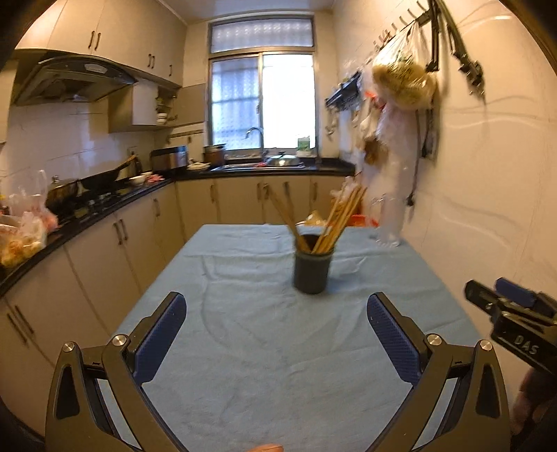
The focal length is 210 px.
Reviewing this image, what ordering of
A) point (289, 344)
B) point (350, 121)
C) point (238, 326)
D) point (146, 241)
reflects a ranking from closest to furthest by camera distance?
point (289, 344) → point (238, 326) → point (146, 241) → point (350, 121)

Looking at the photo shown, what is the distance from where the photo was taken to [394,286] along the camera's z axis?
40.9cm

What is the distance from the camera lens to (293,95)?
179.0 cm

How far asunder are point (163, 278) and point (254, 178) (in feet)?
3.91

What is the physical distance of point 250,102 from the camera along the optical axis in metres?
1.86

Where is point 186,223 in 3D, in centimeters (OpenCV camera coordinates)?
(-76.5, -6.6, 169.1)

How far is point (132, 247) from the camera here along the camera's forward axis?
3.397 feet

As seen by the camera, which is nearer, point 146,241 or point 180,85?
point 146,241

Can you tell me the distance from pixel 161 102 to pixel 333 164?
174.9cm

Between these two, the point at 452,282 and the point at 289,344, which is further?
the point at 452,282

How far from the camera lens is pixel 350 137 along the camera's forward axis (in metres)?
1.45

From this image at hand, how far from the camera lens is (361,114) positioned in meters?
1.04

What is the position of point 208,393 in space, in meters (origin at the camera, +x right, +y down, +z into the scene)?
(-0.090, 0.212, 0.210)

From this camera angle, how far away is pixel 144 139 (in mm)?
1690

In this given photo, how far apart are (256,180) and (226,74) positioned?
1.32m

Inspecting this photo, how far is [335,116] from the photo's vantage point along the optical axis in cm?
164.0

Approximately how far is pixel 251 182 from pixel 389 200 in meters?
1.15

